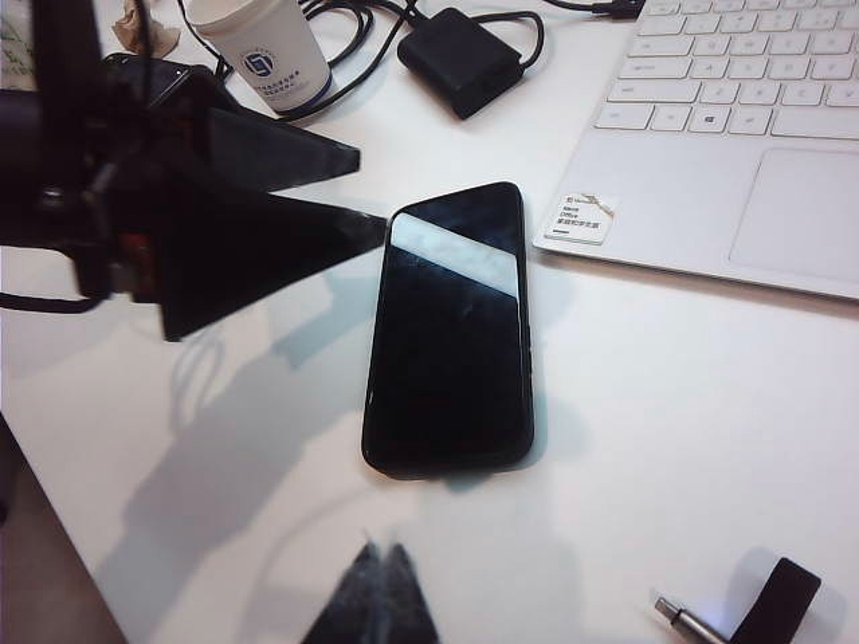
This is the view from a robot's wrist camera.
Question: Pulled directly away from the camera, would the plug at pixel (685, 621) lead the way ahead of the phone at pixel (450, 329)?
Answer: no

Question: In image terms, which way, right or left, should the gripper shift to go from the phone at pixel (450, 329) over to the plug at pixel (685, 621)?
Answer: right

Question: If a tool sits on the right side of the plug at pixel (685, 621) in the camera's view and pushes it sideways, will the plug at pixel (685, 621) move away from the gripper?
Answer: no

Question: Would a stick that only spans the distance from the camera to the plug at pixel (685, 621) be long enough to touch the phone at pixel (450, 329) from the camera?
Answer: no

